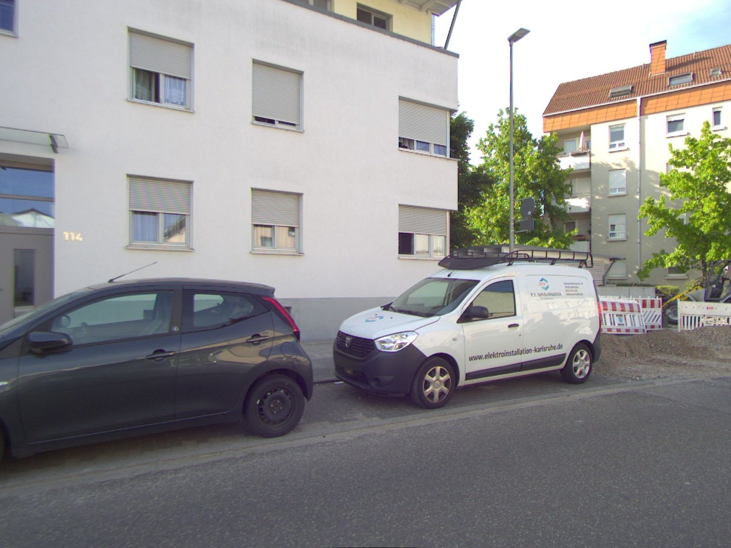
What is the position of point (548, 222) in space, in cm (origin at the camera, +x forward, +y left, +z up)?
(3096, -1270, 348)

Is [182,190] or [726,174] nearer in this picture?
[182,190]

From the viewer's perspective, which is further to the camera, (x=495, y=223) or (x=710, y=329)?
(x=495, y=223)

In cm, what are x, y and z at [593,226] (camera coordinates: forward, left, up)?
(2908, -1496, 301)

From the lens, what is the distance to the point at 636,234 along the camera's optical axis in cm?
2766

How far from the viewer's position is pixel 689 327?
458 inches

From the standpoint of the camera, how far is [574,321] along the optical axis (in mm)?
6697

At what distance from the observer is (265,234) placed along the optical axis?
410 inches

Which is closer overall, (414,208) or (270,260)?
(270,260)

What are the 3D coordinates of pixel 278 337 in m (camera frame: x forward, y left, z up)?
(4.39, 0.85, -0.60)

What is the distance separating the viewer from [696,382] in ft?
21.3

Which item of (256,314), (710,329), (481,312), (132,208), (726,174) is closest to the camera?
(256,314)

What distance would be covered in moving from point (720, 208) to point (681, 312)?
1652 centimetres

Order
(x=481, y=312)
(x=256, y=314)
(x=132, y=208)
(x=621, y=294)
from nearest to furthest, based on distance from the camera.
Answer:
(x=256, y=314) → (x=481, y=312) → (x=132, y=208) → (x=621, y=294)

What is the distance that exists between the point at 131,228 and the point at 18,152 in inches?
85.9

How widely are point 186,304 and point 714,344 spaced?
39.3 feet

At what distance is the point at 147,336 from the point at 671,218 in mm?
26385

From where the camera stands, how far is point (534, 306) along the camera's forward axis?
20.7ft

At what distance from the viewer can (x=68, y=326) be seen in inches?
143

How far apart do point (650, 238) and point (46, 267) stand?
30.1 m

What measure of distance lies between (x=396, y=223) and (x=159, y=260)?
19.0ft

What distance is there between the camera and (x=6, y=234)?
841cm

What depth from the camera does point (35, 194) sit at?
8633 mm
